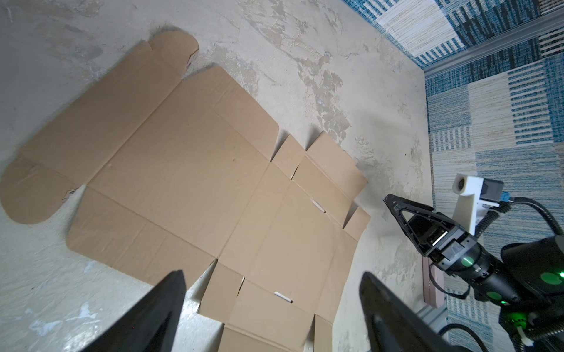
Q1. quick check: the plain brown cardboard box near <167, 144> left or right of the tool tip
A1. Left

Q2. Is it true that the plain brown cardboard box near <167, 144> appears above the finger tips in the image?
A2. Yes

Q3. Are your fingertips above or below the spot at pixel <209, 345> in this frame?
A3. Above

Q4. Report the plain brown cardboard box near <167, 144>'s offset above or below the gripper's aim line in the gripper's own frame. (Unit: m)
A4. 0.013 meters up

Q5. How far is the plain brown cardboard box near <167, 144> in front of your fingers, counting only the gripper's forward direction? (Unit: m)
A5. Roughly 0.147 meters

